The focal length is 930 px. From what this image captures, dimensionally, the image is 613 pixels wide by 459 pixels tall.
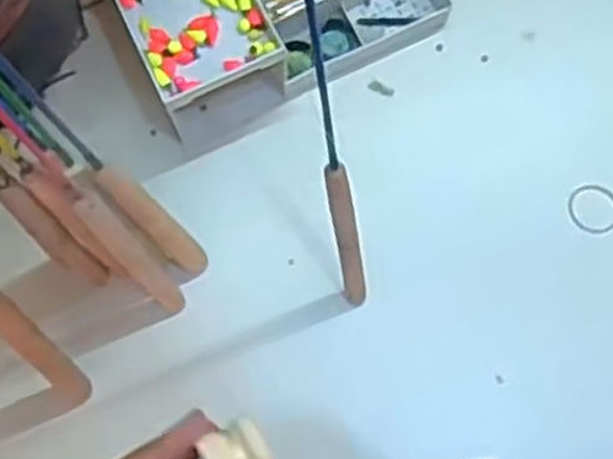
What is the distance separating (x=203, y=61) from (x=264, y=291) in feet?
0.570

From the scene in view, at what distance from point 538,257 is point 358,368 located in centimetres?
15.6

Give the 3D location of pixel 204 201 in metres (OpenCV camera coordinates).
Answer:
(-0.074, -0.021, 0.679)

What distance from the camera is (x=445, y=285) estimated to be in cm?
68.8

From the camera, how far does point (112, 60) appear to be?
2.282ft

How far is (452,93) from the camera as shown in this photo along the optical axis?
0.710 metres

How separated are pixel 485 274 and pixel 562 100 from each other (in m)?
0.145

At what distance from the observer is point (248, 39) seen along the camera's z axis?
63.1 cm

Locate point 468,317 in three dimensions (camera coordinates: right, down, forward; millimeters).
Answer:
(117, 63, 685)

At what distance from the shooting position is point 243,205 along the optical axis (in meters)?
0.681

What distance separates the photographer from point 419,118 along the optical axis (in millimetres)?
707

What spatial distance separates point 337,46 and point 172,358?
0.870ft

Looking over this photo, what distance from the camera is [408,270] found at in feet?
2.259

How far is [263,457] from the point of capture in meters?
0.361

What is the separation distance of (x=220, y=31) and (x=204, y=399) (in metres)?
0.265

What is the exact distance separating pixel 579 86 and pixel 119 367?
1.312 ft

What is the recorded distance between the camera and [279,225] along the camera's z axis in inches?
26.88

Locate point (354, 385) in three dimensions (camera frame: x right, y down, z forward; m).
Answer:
(0.035, 0.112, 0.689)
